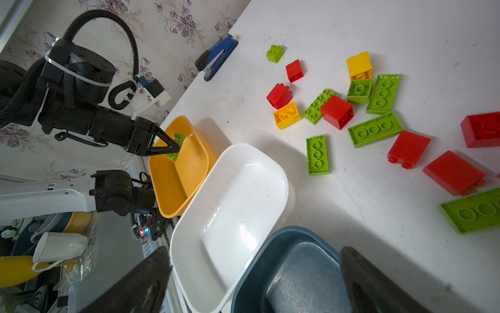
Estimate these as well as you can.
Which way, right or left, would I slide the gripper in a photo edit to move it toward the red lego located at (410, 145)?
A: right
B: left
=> A
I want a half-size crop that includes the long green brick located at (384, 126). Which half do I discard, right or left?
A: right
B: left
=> B
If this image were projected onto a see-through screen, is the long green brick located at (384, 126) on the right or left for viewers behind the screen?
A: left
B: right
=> A
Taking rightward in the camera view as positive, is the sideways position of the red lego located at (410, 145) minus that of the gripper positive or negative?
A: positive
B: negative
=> A
